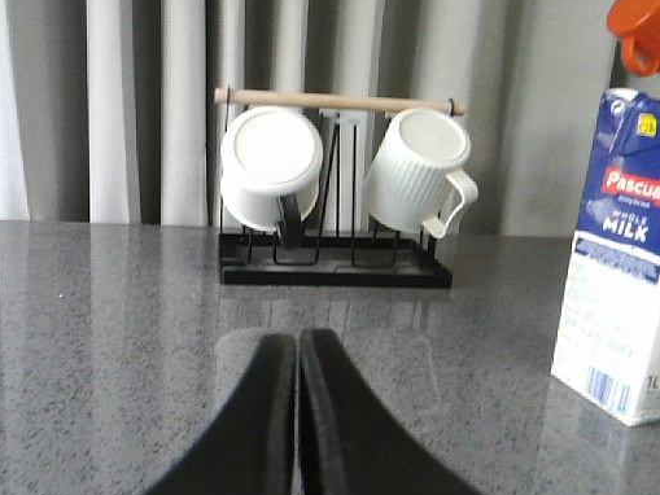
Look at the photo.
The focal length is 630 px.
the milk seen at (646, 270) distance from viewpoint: 0.39 m.
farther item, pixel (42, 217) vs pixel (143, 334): Pixel (42, 217).
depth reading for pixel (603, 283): 0.42 m.
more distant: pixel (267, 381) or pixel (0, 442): Pixel (0, 442).
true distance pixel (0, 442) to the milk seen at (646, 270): 0.37 m.
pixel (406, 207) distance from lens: 0.59 m.
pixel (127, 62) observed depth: 0.70 m.
